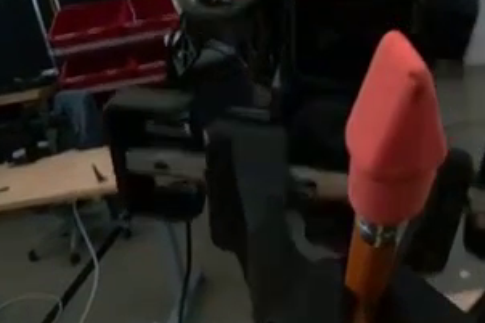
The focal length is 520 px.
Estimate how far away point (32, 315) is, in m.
2.68
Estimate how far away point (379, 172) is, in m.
0.07
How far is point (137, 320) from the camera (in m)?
2.45
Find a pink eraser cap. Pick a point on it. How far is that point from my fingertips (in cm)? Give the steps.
Where the fingertips would meet: at (360, 290), depth ≈ 11.0 cm
Pink eraser cap: at (395, 139), depth ≈ 6.7 cm
Forward = object depth - fingertip depth = 6.7 - 11.0 = -4.3 cm
Right of the fingertips ≈ 0.1 cm
Down from the fingertips ≈ -2.7 cm
Total distance = sqrt(forward^2 + right^2 + down^2) = sqrt((-4.3)^2 + 0.1^2 + (-2.7)^2) = 5.1 cm
